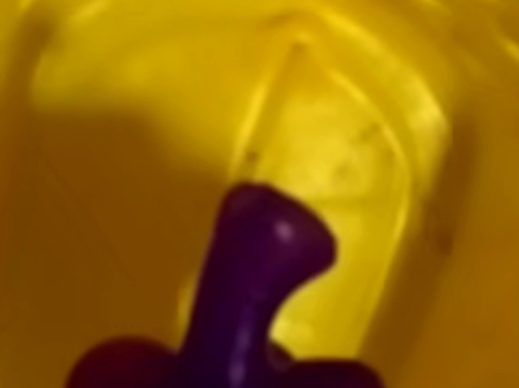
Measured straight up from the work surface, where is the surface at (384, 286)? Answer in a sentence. Measured up from the work surface, the surface at (384, 286) is at 0.000 metres.
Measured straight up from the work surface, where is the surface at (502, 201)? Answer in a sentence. Relative to the work surface, the height of the surface at (502, 201) is 0.016 metres.
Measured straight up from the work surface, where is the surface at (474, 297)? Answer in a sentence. Measured up from the work surface, the surface at (474, 297) is at 0.017 metres.
